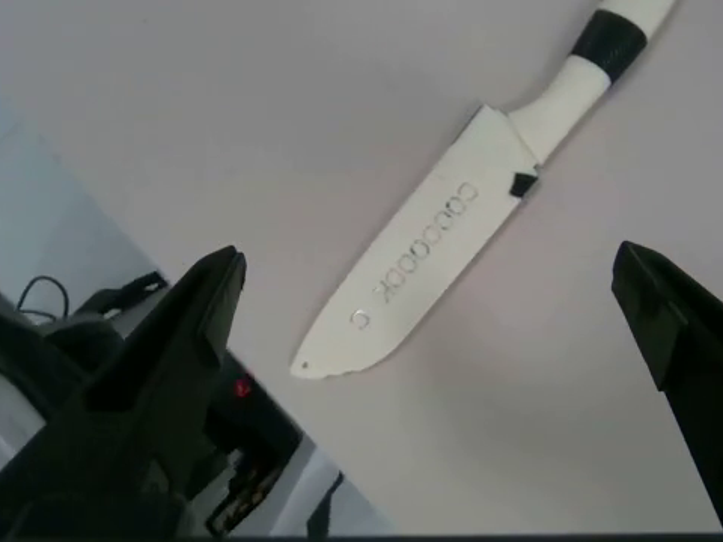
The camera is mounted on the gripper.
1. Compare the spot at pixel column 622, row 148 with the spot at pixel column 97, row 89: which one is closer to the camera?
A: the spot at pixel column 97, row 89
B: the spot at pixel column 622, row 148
B: the spot at pixel column 622, row 148
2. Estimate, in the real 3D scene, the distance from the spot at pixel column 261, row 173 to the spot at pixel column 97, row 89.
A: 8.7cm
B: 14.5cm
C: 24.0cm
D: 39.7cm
A: 8.7cm
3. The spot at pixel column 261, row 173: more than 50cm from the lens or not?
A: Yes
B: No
B: No
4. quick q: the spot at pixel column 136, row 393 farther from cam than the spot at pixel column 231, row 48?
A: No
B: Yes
A: No
